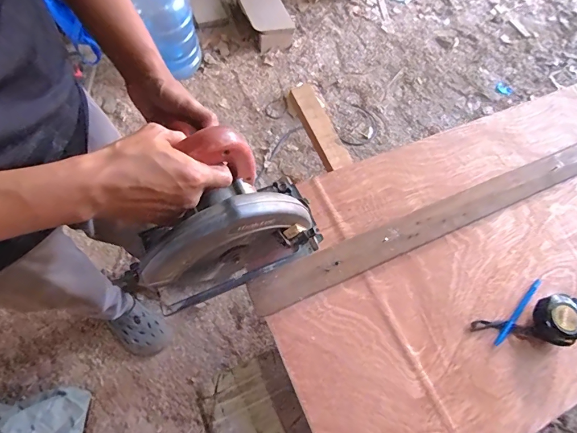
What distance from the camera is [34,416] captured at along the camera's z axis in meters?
1.01

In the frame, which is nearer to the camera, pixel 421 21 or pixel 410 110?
pixel 410 110

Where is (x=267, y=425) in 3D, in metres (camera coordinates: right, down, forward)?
(-0.028, 0.281, 0.484)

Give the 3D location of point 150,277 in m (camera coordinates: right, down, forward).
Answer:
(-0.149, 0.066, 0.388)

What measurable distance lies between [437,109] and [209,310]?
1.38 meters

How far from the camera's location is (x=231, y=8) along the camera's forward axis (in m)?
1.86

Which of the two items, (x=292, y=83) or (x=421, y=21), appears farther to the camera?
(x=421, y=21)

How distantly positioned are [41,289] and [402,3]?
231.4cm

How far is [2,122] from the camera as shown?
0.985 ft

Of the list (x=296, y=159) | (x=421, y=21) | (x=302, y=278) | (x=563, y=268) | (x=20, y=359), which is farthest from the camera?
(x=421, y=21)

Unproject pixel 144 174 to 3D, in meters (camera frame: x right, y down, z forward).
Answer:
(-0.131, -0.038, 0.328)

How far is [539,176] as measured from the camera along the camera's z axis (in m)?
0.63

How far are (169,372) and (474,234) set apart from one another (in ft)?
3.29

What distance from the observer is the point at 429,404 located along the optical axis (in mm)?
474

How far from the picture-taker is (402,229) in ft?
1.85

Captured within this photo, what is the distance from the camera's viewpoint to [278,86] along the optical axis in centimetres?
172.8

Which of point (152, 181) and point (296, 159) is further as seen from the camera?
point (296, 159)

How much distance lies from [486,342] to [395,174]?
11.45 inches

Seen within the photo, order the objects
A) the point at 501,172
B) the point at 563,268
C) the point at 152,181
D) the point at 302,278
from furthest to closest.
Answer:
the point at 501,172 → the point at 563,268 → the point at 302,278 → the point at 152,181

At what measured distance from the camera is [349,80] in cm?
178.6

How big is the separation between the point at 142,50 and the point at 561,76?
2.17m

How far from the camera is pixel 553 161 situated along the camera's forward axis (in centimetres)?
64.2

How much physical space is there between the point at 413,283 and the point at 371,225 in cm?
10.8
